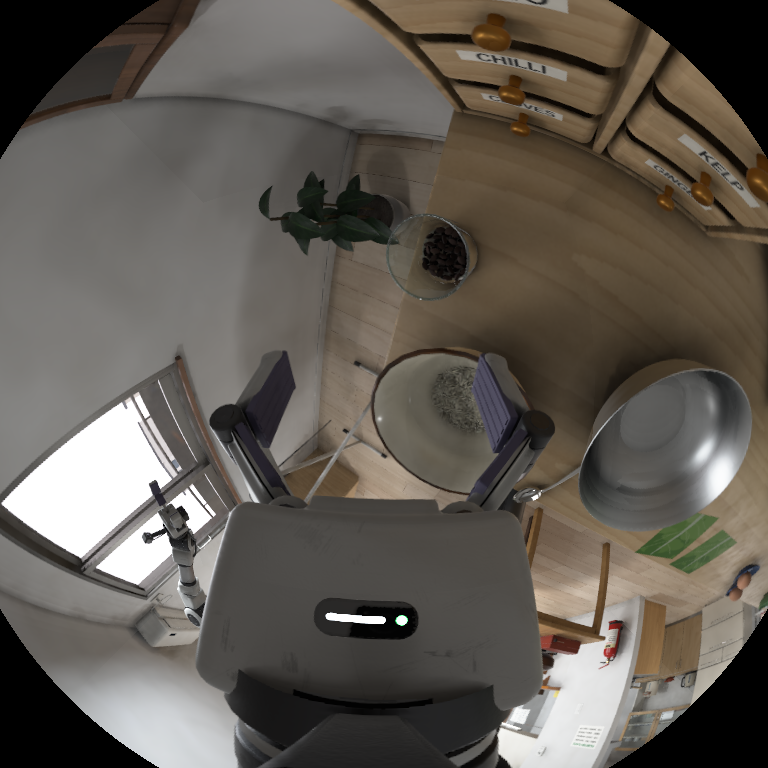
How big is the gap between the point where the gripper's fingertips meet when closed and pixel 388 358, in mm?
201

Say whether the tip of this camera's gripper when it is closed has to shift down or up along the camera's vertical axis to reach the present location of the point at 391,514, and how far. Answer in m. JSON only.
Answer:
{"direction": "down", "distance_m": 0.037}

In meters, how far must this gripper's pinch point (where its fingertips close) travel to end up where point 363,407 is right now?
1.613

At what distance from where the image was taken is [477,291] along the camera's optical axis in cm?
23.8

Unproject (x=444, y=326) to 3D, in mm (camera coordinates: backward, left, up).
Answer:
(-275, -64, 61)

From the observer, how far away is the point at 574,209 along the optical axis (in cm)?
15.1

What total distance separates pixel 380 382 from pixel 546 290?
0.586 ft

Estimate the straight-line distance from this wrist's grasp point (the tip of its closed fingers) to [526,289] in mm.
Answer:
171

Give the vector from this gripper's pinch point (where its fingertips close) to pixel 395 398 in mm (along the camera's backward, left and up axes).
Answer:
(-152, -13, -23)

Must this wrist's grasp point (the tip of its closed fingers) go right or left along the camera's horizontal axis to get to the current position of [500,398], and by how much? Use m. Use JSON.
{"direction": "right", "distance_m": 0.049}

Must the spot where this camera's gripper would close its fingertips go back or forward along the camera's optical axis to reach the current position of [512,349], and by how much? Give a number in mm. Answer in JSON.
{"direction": "forward", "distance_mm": 111}

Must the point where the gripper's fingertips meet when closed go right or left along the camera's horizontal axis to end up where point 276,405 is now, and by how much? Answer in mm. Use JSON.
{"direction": "left", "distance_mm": 49}

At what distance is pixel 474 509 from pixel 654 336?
0.255 metres

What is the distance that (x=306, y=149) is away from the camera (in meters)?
0.739

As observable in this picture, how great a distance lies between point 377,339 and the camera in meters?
1.411

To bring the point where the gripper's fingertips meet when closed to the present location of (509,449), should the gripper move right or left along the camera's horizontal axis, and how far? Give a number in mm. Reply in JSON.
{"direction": "right", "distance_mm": 43}

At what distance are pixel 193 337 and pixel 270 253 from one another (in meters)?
0.451

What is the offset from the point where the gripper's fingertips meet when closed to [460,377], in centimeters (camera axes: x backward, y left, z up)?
(-13.9, -8.1, -0.1)

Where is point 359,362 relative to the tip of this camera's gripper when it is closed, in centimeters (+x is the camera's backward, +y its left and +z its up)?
(-140.9, 14.1, 11.7)

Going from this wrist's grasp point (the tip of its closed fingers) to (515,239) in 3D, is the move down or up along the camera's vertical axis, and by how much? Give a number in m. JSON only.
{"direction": "up", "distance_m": 0.121}
